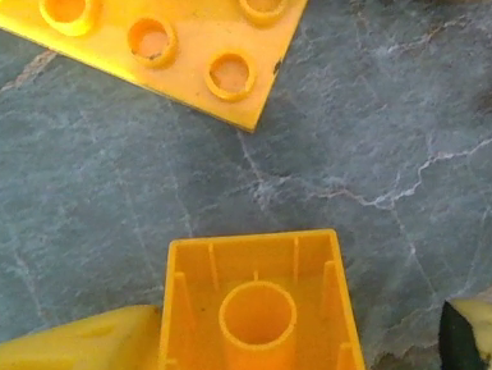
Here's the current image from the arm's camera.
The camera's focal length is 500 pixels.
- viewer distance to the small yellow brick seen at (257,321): 9.0 cm
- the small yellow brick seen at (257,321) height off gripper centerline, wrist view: up 0.4 cm
